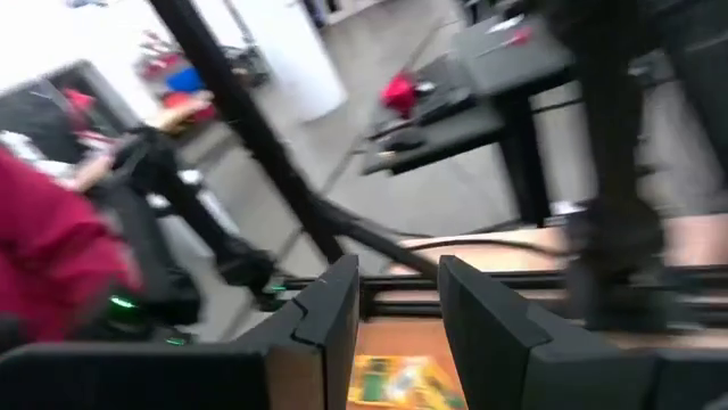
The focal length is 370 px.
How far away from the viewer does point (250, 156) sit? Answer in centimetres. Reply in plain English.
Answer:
The camera sees point (250, 156) at a depth of 47.7 centimetres.
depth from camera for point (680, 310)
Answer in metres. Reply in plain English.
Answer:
Seen from the camera, point (680, 310) lies at a depth of 0.417 metres.
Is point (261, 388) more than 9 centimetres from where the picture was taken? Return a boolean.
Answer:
false
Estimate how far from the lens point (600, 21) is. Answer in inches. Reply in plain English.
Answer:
From the lens, point (600, 21) is about 10.1 inches away.
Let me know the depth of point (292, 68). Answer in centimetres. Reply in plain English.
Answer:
The camera sees point (292, 68) at a depth of 445.6 centimetres.
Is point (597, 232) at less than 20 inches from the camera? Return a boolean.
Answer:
true
